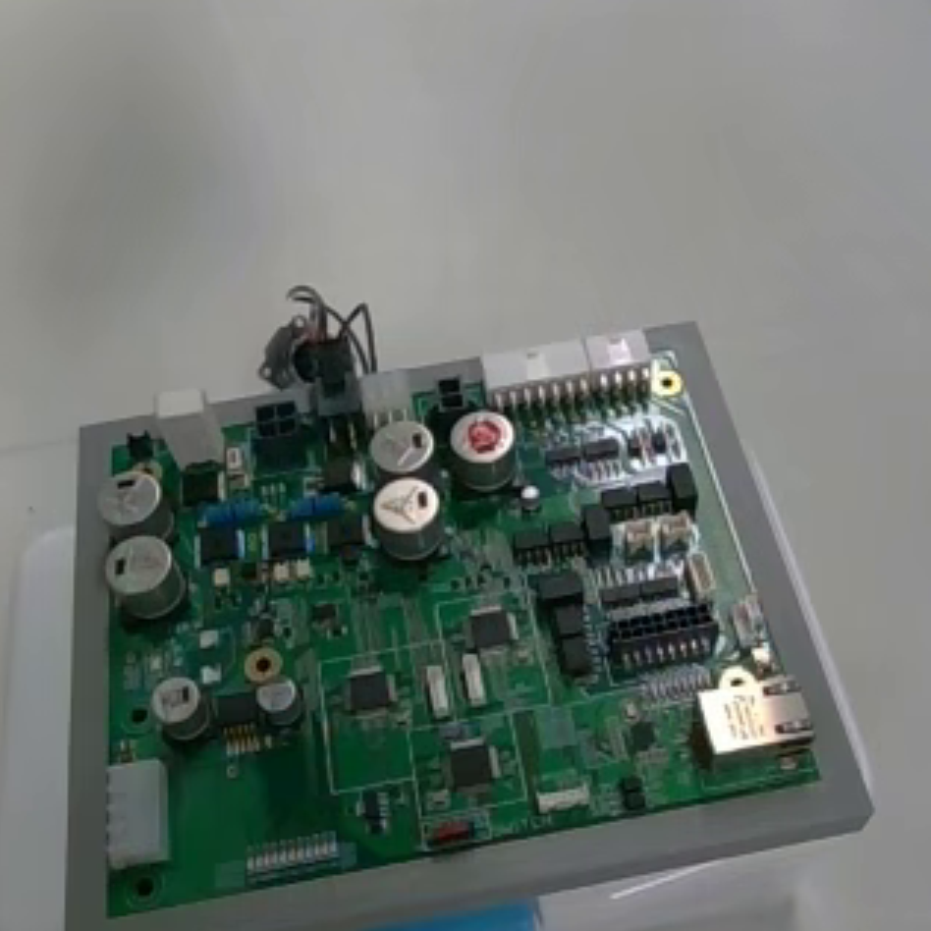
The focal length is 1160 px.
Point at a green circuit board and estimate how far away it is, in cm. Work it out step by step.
Location: (461, 696)
Edge pixels: (111, 675), (743, 559)
Size in the image = sqrt((743 - 111)**2 + (675 - 559)**2) = 643 px
True size ~ 16.8 cm
Depth = focal length * true size / size in the image = 1160 * 16.8 / 643 = 30.3 cm
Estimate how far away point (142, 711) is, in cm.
29.4
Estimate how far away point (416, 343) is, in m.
0.56
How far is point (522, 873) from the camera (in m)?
0.27
